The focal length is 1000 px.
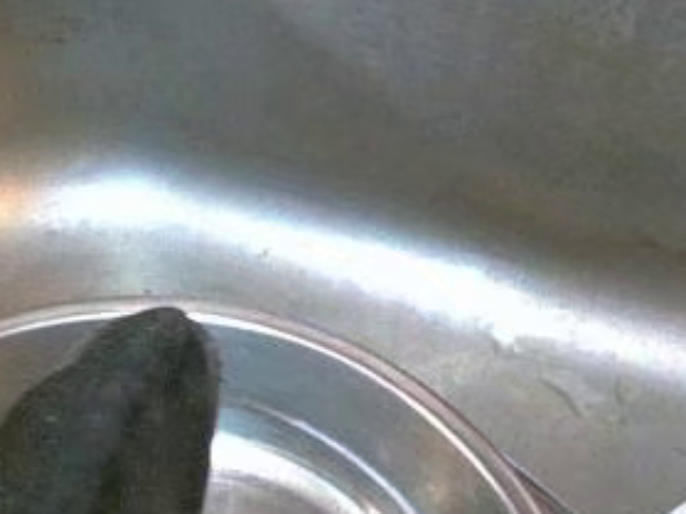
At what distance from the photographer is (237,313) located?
0.213m

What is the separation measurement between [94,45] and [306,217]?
0.251ft

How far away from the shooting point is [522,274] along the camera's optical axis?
0.283 metres

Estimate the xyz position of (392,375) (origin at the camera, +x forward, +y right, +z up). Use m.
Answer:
(0.199, 0.010, -0.024)

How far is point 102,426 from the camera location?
73 mm

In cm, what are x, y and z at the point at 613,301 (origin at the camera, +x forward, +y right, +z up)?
(27.9, 7.8, -1.3)

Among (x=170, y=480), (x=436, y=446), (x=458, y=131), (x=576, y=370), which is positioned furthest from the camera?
(x=576, y=370)

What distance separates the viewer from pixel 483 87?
0.243 metres

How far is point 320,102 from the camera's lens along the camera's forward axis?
10.40 inches

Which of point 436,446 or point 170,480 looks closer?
point 170,480

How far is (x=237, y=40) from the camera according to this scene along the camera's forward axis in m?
0.257

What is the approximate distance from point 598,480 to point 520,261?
0.220 ft

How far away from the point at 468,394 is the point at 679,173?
0.089 m

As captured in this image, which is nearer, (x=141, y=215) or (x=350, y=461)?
(x=350, y=461)

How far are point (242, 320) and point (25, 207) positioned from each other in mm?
110

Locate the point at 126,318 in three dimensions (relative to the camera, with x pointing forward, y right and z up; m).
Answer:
(0.095, -0.021, -0.006)

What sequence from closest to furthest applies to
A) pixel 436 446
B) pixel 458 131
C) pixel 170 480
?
pixel 170 480 → pixel 436 446 → pixel 458 131

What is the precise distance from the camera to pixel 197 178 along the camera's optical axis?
29.0 cm

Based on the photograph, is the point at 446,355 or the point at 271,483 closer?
the point at 271,483

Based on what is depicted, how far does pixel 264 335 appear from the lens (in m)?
0.206

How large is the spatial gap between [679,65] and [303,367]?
0.108 metres

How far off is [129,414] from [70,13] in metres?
0.202

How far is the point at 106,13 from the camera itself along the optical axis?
256 mm
